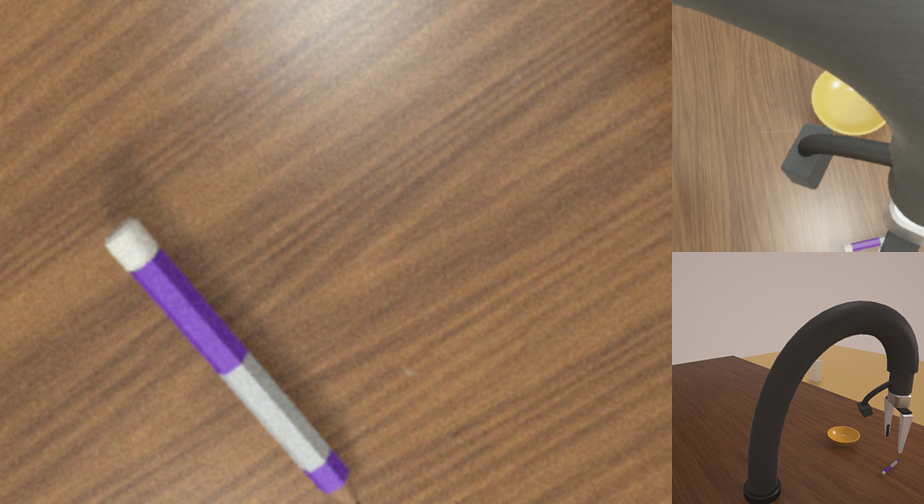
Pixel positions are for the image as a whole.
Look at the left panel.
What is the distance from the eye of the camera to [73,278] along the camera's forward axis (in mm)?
174

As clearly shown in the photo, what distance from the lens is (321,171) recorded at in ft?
0.574

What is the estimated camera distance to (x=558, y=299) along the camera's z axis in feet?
0.634

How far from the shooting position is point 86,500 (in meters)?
0.192

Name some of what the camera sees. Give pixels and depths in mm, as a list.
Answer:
- pencil (230, 357): 176 mm

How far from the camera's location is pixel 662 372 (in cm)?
20.4

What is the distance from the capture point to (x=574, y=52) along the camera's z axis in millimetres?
176
